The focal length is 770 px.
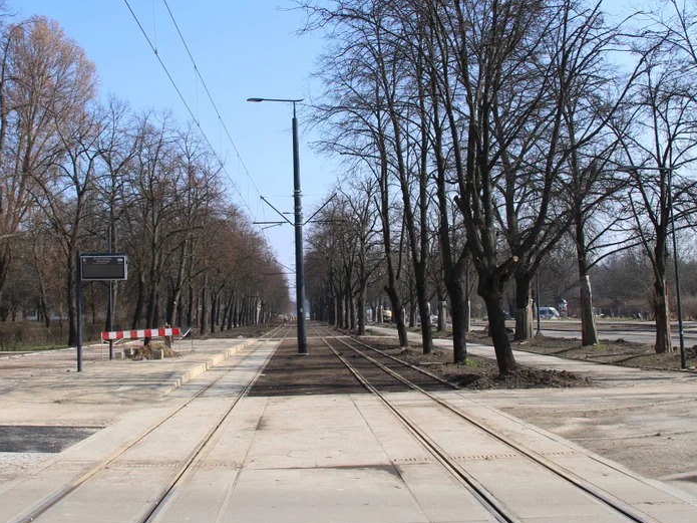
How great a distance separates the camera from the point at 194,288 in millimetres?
68692

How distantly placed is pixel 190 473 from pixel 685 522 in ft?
16.9

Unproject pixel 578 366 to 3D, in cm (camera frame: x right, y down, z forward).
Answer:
(727, 335, 2511)

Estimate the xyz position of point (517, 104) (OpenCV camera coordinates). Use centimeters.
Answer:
(451, -418, 2106)

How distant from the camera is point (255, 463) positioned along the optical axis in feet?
31.3

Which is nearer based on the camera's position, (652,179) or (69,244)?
(652,179)

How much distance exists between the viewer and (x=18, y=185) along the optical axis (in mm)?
33163

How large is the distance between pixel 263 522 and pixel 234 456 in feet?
11.0

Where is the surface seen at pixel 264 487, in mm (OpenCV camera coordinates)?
(-899, 2404, 8202)

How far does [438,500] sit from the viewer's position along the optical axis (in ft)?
25.0

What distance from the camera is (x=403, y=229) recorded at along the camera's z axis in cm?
4193

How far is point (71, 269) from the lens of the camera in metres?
43.1

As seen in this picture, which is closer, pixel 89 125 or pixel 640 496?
pixel 640 496

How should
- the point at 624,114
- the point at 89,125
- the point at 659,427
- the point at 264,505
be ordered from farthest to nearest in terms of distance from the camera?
1. the point at 89,125
2. the point at 624,114
3. the point at 659,427
4. the point at 264,505

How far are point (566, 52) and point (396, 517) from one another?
14.6 metres

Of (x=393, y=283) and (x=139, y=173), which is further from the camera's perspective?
(x=139, y=173)

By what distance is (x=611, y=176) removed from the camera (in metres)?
24.8

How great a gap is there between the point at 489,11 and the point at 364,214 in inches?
1267

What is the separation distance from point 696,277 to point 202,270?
172ft

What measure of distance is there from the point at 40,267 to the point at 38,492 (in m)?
51.1

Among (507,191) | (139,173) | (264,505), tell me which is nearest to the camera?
(264,505)

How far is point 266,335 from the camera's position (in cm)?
7238

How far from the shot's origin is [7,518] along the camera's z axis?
266 inches
